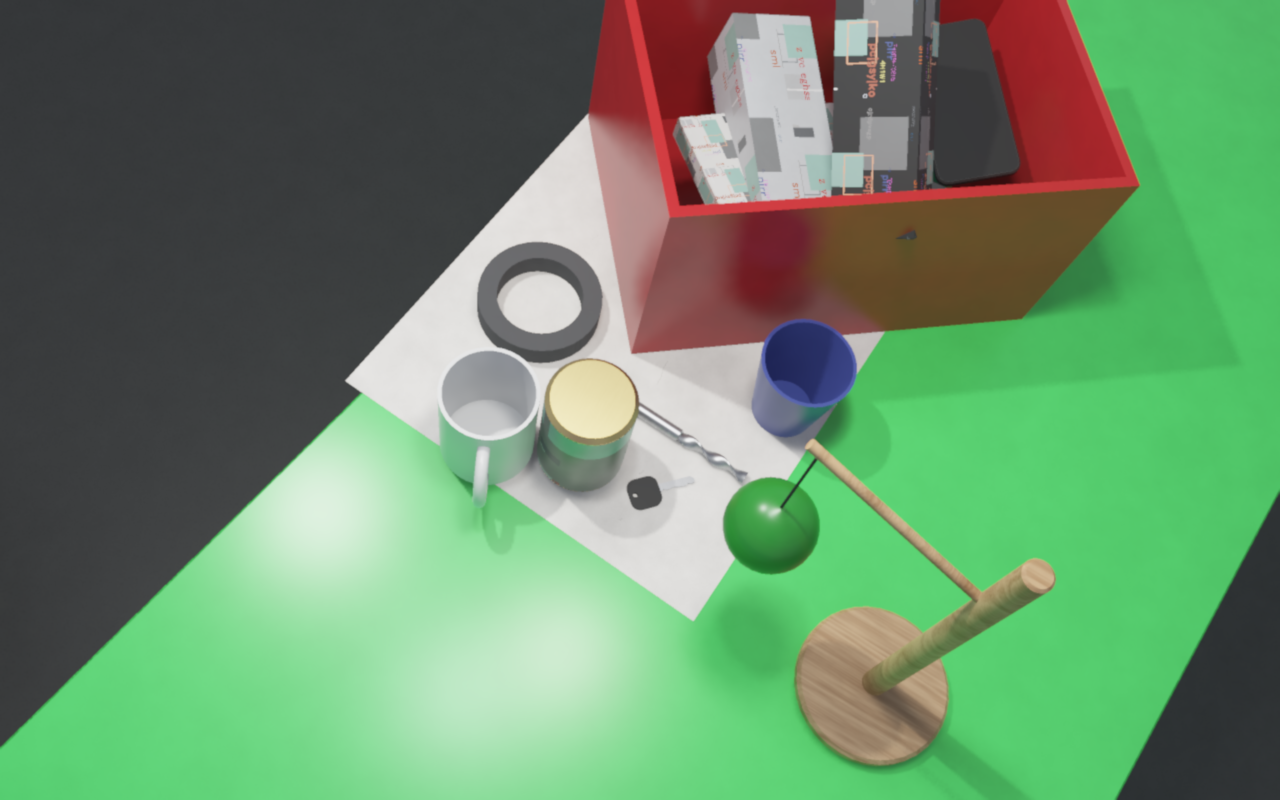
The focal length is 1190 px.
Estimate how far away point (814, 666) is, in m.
0.949
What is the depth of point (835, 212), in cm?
89.4
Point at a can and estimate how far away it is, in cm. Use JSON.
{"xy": [586, 423], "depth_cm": 90.5}
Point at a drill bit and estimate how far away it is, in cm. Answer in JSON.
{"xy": [688, 441], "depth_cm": 102.2}
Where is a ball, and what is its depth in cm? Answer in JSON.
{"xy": [770, 526], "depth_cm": 78.2}
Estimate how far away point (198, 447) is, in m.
1.931
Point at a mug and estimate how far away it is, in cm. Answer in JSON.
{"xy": [487, 408], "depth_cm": 101.4}
